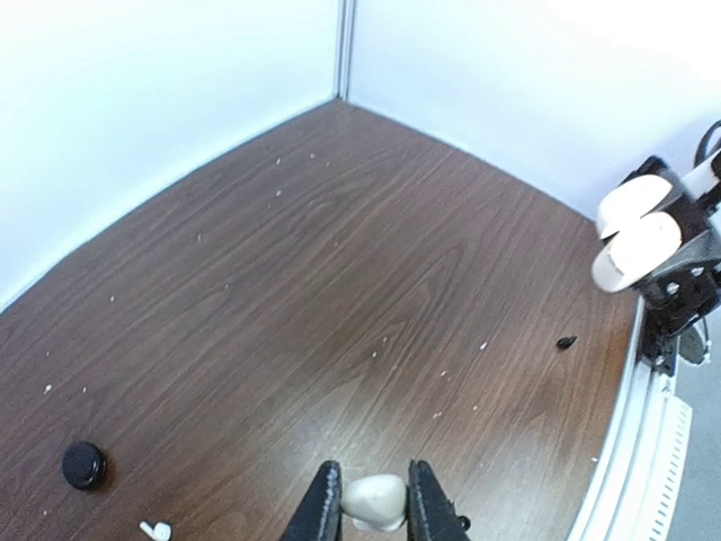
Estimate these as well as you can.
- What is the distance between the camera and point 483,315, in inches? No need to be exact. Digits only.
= 17
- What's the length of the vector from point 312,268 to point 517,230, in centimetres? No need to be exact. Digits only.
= 31
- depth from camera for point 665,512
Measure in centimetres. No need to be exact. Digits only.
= 28
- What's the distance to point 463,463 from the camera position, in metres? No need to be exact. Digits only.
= 0.33
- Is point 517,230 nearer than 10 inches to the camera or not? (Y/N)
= N.
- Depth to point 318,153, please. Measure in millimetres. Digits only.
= 622
